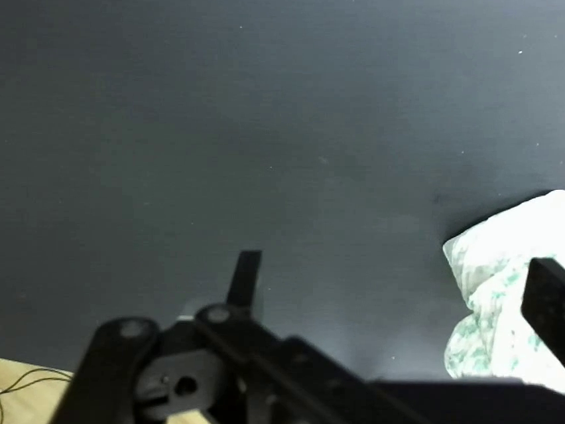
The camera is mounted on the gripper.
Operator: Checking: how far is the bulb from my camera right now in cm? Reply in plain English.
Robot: I'd need a view that shows the bulb, and this one doesn't.
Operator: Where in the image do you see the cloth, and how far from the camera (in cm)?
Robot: column 501, row 306, 39.1 centimetres
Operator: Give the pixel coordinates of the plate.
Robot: No plate in view, so I can't say.
